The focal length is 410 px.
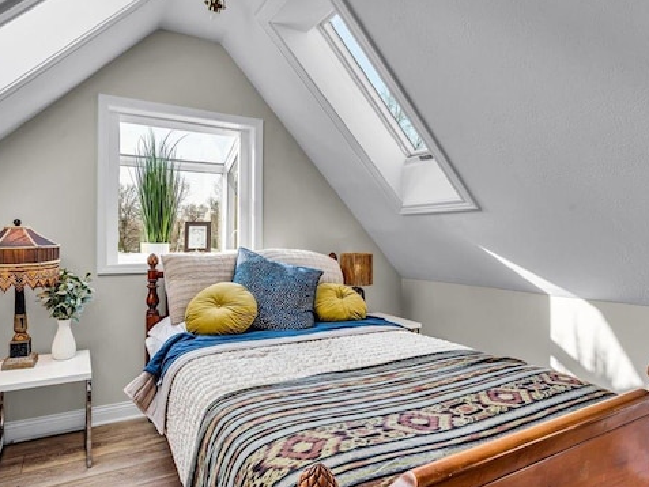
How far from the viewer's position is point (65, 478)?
1922 mm

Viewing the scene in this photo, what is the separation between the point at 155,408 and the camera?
5.99ft

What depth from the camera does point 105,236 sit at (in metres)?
2.50

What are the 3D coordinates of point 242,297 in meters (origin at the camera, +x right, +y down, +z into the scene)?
(-0.45, 0.29, 2.19)

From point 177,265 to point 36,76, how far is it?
1195 millimetres

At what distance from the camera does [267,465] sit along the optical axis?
95 centimetres

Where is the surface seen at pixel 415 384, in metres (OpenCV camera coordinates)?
(0.32, 0.50, 1.49)

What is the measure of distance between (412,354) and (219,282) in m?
1.22

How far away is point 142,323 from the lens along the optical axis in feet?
8.61

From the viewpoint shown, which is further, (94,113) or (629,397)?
(94,113)

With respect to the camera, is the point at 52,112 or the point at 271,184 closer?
the point at 52,112

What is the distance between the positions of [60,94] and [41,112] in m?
0.16

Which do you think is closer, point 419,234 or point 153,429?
point 153,429

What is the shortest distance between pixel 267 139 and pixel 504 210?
174cm

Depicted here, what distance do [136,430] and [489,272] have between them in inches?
103

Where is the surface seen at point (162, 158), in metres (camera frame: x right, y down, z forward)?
(-1.15, -0.60, 2.78)

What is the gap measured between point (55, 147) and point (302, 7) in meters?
1.70

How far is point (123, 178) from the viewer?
2661 mm

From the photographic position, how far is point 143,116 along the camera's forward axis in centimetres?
269

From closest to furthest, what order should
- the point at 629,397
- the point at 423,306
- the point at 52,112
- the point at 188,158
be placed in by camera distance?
1. the point at 629,397
2. the point at 52,112
3. the point at 188,158
4. the point at 423,306

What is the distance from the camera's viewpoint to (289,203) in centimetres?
323

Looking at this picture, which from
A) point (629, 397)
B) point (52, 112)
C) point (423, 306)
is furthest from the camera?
point (423, 306)

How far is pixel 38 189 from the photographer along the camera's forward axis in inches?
89.5
